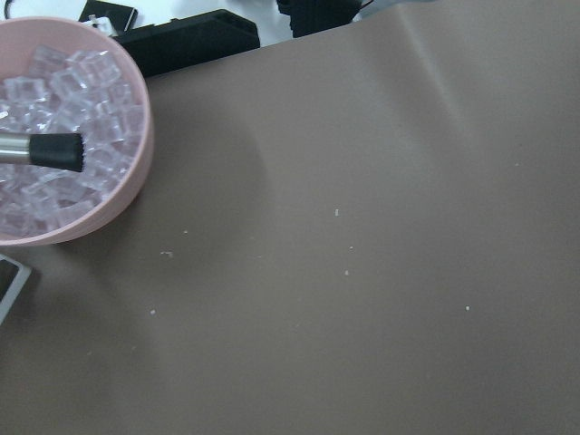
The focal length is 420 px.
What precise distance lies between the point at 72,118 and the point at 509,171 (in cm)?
41.7

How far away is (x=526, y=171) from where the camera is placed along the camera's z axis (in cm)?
42.3

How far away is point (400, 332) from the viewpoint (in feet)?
1.25

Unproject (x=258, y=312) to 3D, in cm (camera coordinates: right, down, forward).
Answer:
(-2.9, 8.4, 38.2)

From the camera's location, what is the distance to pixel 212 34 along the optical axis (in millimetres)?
428

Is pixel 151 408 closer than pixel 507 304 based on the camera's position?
Yes

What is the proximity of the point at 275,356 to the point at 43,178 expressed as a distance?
0.820 feet

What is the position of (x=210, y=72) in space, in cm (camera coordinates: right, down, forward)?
(-8.5, -15.8, 44.9)

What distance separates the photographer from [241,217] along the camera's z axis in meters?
0.41

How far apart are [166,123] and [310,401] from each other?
301mm

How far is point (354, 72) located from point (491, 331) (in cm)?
29.1

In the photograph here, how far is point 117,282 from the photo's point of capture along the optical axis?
1.274 feet

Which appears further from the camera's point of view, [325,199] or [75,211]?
[325,199]

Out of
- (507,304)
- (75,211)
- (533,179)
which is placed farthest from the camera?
(533,179)

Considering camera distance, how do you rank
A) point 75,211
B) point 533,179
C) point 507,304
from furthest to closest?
point 533,179, point 507,304, point 75,211

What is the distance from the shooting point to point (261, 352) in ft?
1.22

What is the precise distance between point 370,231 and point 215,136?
18.2cm

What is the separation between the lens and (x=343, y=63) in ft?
1.49

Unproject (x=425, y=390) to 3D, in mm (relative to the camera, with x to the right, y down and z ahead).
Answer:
(117, 148, 366)

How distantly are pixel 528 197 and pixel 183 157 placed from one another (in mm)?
345

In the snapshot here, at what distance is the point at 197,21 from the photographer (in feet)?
1.35

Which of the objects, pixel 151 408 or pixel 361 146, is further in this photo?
pixel 361 146

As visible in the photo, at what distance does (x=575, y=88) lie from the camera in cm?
45.0
